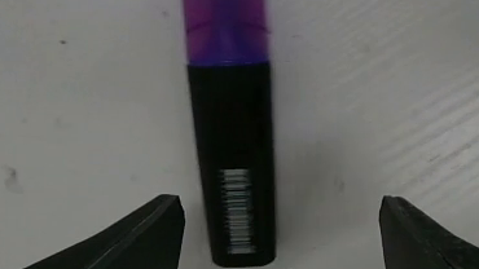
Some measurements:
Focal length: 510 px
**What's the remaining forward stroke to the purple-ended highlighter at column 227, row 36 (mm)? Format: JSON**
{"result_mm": 45}

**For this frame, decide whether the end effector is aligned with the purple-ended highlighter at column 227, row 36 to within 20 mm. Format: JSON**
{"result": false}

